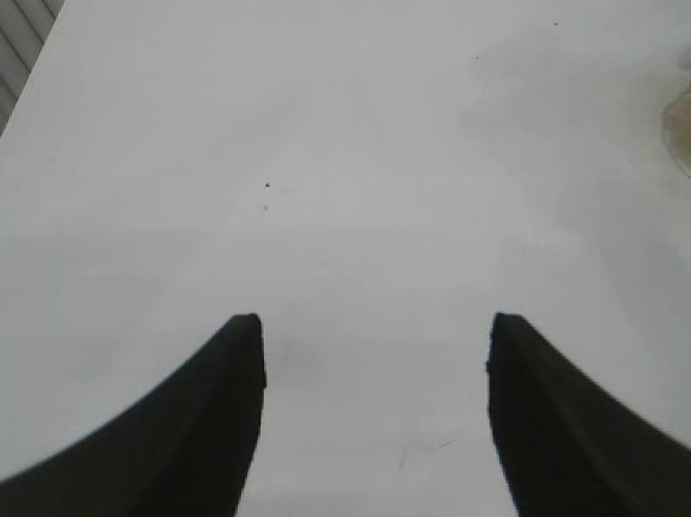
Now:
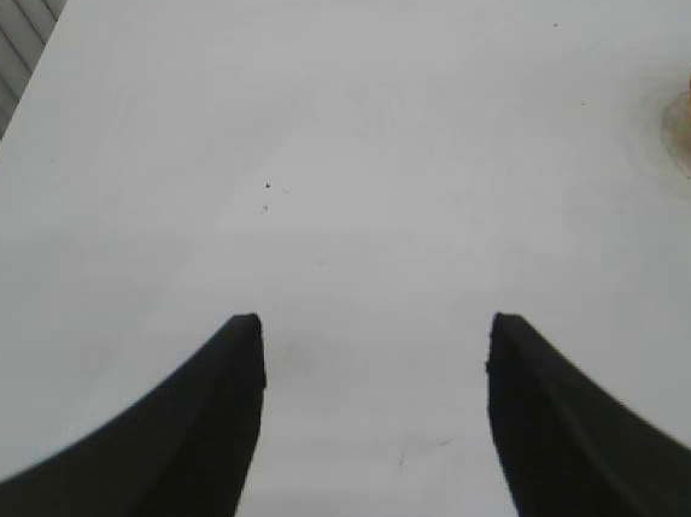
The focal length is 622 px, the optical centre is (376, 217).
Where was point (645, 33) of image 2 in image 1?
[646, 32]
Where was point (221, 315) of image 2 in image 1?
[221, 316]
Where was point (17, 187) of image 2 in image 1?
[16, 186]
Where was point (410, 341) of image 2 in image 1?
[410, 341]
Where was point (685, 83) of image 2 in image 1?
[686, 83]
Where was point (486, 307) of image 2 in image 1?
[486, 308]
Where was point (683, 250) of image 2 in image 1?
[683, 249]
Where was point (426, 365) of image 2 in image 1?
[426, 365]
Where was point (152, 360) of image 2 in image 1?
[151, 360]
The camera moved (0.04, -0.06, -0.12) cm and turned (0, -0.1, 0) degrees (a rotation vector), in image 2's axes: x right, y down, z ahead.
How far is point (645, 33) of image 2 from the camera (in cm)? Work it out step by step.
In image 1: (646, 32)
Lens distortion: small
Without the rotation = (646, 32) rotated by (0, 0.1, 0) degrees = (647, 32)
Parallax in x = 647 - 645 = 2 px, too small to triangulate
Depth by eye ≈ 53.1 cm
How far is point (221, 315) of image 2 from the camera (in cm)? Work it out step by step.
In image 1: (221, 316)
Lens distortion: small
Without the rotation = (221, 316) rotated by (0, 0.1, 0) degrees = (222, 316)
Parallax in x = 222 - 221 = 1 px, too small to triangulate
Depth by eye ≈ 37.4 cm
